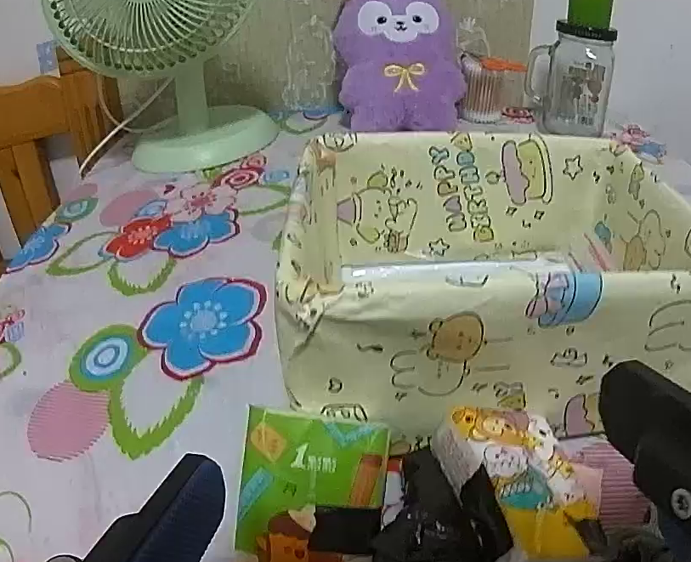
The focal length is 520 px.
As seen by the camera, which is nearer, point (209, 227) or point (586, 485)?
point (586, 485)

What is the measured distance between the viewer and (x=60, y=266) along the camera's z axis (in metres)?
0.397

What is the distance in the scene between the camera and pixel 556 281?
0.559ft

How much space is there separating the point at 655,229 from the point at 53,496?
0.346 m

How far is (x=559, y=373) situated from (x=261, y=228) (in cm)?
28.2

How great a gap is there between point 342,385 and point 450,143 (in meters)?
0.170

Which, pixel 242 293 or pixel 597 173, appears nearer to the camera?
pixel 597 173

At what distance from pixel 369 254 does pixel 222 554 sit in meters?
0.201

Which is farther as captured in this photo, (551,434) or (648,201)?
(648,201)

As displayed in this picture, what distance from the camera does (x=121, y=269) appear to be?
1.261 feet

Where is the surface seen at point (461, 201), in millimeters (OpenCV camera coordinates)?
(70, -49, 312)

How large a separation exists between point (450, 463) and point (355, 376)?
0.161 ft

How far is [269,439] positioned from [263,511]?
0.027m

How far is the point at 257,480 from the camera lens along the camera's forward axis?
17.7 centimetres

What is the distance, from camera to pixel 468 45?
24.96 inches

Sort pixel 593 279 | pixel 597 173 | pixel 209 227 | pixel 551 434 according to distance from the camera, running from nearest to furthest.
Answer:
1. pixel 593 279
2. pixel 551 434
3. pixel 597 173
4. pixel 209 227

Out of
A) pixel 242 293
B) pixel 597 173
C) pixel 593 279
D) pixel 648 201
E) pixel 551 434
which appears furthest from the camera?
pixel 242 293

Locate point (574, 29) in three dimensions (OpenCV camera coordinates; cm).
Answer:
(24.1, -28.5, 49.1)

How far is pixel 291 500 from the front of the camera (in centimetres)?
17.3

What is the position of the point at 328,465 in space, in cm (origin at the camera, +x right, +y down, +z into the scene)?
(-0.7, 6.4, 17.4)

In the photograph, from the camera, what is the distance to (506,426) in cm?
18.8

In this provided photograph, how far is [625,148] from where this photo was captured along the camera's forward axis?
281mm

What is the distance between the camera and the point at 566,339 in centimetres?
18.5
